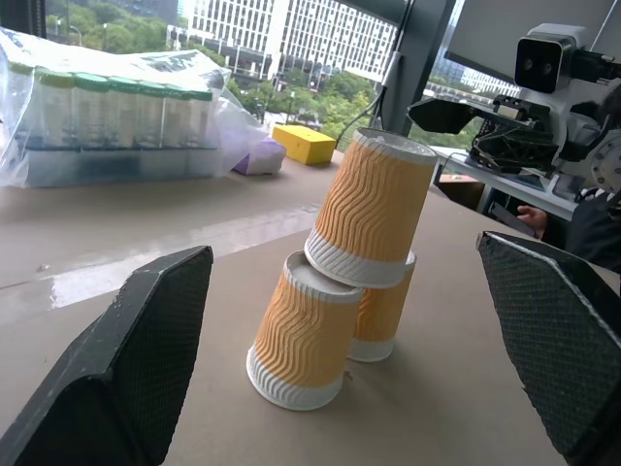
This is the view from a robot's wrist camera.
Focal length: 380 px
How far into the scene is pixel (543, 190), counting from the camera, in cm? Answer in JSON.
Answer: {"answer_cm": 132.2}
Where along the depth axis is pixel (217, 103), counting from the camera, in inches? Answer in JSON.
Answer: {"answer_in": 20.1}
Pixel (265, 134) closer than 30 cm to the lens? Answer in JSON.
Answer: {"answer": false}
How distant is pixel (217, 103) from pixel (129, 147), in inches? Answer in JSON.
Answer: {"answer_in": 5.3}
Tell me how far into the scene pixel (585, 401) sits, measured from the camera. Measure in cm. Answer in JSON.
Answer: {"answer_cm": 6.3}
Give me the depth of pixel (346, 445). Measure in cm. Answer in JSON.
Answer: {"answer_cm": 22.5}
